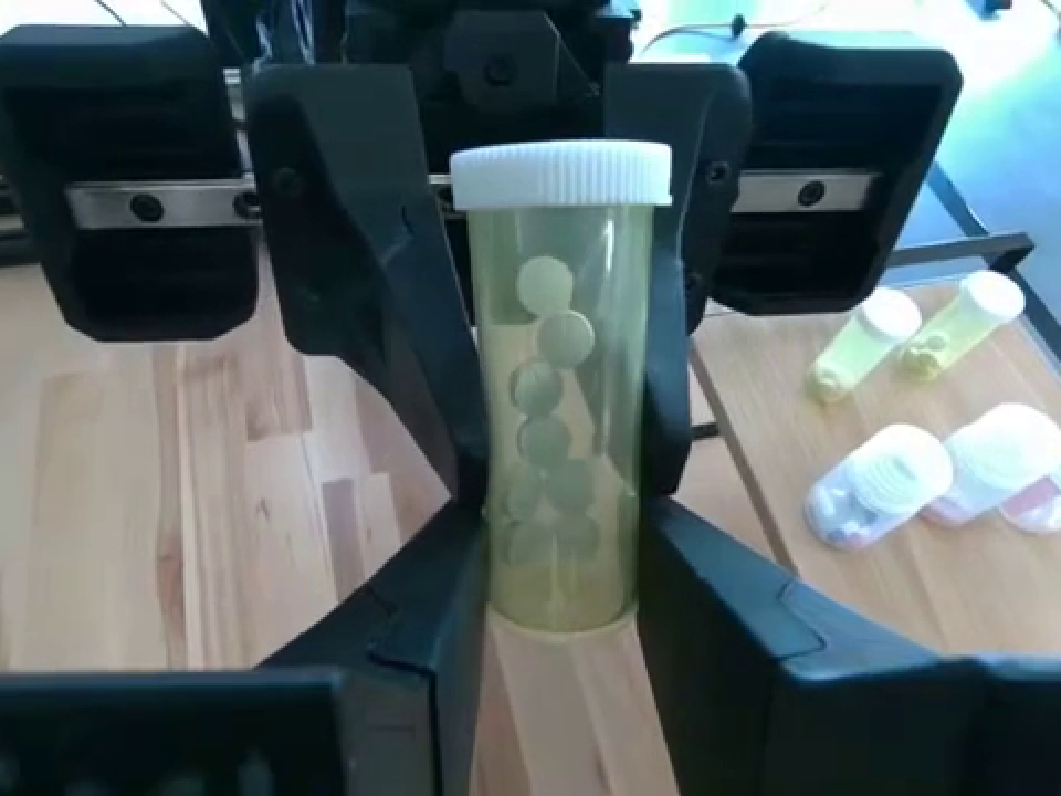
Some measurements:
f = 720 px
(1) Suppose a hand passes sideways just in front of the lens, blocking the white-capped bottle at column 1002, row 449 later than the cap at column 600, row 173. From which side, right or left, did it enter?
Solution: left
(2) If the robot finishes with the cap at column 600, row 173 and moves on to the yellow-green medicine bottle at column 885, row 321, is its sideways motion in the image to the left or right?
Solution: right
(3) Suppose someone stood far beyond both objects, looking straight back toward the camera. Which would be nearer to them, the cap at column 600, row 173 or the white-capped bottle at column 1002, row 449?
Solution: the white-capped bottle
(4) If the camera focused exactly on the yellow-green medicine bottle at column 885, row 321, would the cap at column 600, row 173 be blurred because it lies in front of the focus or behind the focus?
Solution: in front of the focus
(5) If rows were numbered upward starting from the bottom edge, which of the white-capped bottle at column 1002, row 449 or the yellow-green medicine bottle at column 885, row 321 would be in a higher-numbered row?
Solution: the yellow-green medicine bottle
